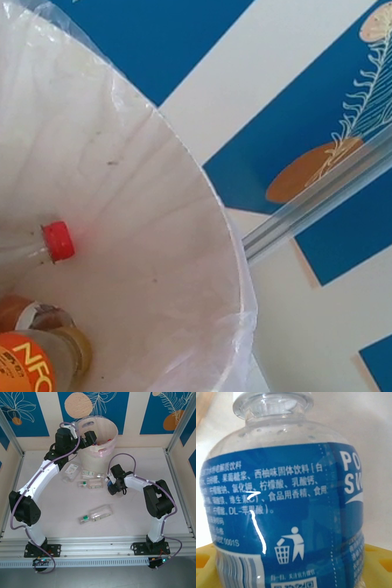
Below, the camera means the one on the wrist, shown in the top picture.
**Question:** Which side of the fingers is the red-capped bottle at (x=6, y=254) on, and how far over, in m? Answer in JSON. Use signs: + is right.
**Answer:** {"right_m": -0.125}

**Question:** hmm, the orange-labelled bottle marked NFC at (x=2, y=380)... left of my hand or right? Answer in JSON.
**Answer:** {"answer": "left"}

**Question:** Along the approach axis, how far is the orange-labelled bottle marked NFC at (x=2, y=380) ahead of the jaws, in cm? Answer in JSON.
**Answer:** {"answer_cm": 9.8}

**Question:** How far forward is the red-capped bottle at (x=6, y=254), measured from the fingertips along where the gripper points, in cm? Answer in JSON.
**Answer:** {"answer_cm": 23.3}

